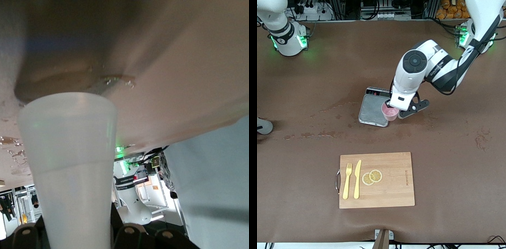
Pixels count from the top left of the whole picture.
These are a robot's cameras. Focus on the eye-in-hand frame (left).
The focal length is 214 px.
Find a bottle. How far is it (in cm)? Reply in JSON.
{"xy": [70, 155], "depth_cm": 11.6}
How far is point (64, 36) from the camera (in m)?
0.092
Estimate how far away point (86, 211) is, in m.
0.122
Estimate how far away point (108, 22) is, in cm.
9.0
